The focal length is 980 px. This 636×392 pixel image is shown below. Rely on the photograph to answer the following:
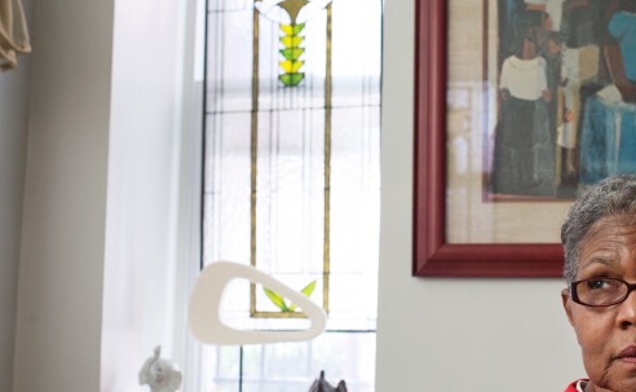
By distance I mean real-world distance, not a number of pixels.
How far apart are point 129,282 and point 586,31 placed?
56.0 inches

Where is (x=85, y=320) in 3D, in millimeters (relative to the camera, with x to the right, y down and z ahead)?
(-620, 333, 2667)

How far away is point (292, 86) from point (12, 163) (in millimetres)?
855

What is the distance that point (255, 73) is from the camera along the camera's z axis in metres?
3.09

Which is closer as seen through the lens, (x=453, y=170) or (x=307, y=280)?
(x=453, y=170)

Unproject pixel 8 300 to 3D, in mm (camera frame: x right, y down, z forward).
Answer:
(-829, 282, 2684)

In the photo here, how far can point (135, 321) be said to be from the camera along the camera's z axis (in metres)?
2.86

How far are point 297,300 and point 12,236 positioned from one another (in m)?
0.79

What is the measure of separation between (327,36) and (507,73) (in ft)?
2.69

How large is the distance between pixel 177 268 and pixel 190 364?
30cm

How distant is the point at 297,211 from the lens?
3.00 meters

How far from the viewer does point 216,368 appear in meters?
3.05

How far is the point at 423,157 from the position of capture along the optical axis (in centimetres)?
241

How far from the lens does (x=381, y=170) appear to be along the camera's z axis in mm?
2445

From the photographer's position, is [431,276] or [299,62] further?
[299,62]

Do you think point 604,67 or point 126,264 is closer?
point 604,67

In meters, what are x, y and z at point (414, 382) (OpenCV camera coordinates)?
(0.23, 0.45, 2.35)

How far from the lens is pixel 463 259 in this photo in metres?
2.33

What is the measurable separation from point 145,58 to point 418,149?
3.19 ft

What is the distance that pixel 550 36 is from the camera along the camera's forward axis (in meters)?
2.36

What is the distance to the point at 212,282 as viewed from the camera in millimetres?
2678
